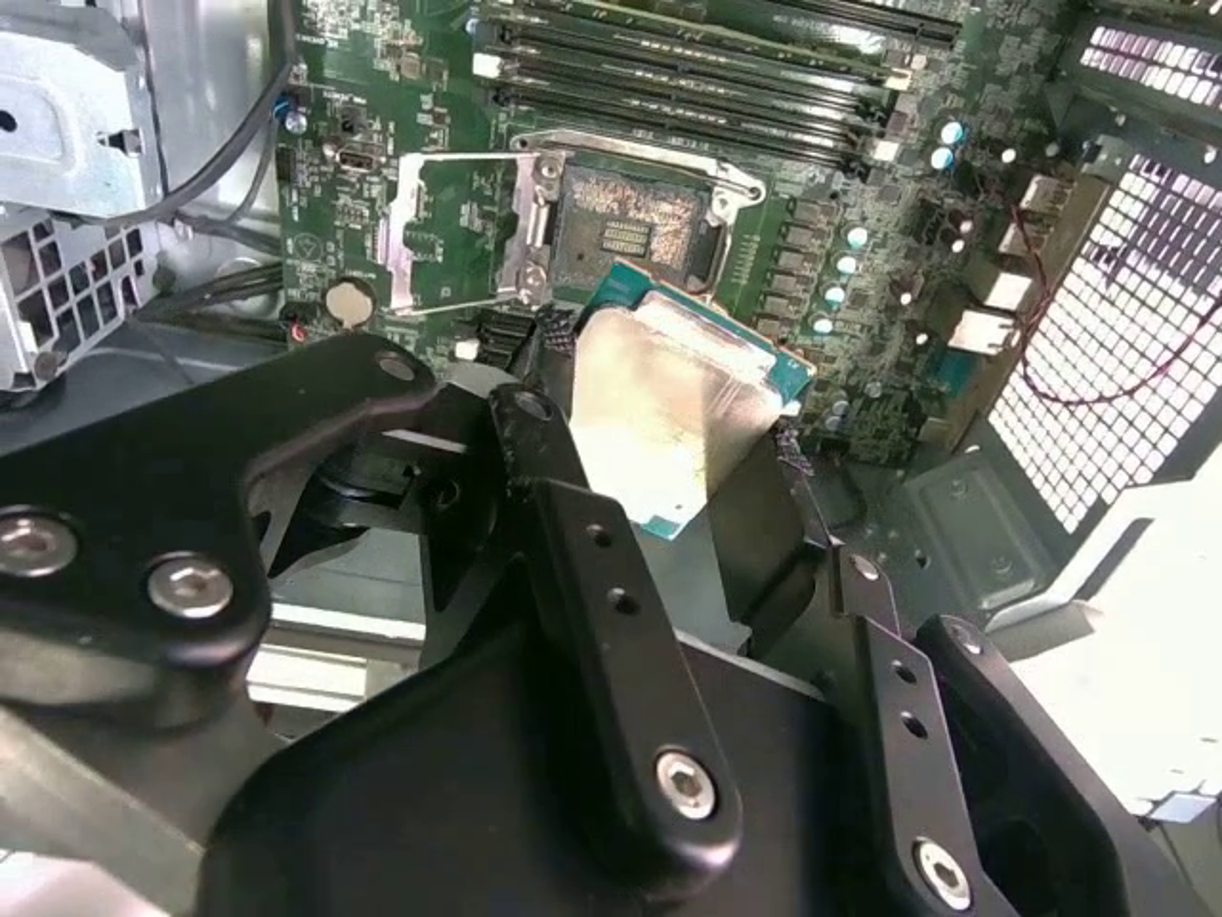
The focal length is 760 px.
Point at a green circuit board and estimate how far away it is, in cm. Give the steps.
Position in the image: (837, 266)
Endpoints: (283, 232), (988, 232)
Size in pixels = 988 - 283 = 705 px
Actual size ~ 29.1 cm
Depth = focal length * actual size / size in pixels = 760 * 29.1 / 705 = 31.4 cm
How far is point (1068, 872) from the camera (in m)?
0.083
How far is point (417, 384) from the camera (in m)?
0.101
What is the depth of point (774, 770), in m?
0.076
